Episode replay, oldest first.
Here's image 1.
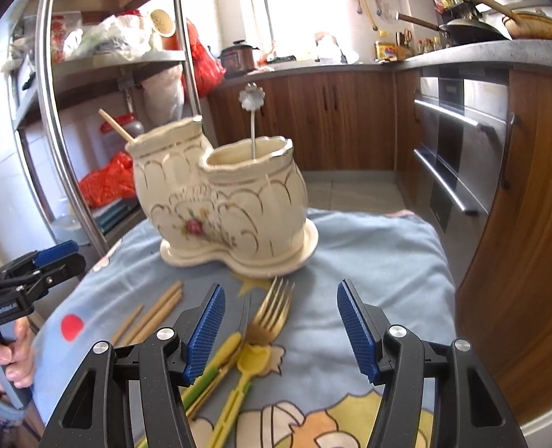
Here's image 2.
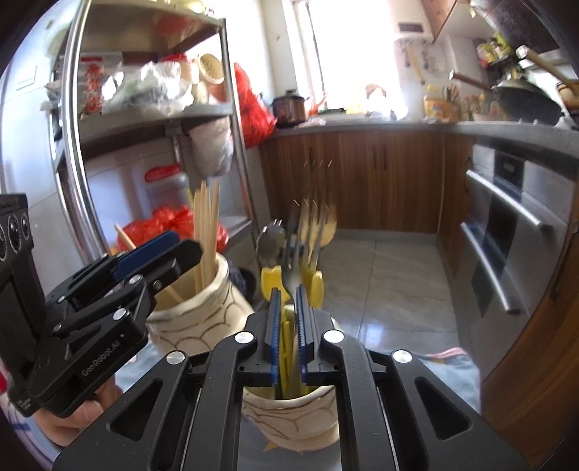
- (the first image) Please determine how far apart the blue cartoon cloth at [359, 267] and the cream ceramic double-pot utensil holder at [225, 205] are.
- 5.4 inches
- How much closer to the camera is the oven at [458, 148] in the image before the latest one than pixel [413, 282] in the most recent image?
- 21.3 inches
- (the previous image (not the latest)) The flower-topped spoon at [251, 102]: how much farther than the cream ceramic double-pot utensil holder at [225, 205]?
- 1.6 inches
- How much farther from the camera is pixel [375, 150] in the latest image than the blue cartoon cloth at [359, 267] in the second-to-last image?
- 37.7 inches
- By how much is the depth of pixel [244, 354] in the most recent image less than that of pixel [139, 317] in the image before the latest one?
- 5.0 inches
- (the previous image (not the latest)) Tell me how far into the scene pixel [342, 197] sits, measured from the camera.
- 54.6 inches
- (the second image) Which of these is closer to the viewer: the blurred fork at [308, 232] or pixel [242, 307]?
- the blurred fork at [308, 232]
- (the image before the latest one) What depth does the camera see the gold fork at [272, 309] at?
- 7.4 inches
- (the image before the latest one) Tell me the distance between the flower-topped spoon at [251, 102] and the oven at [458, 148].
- 24.0 inches
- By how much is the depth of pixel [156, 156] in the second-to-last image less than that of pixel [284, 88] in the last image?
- 53.9 inches
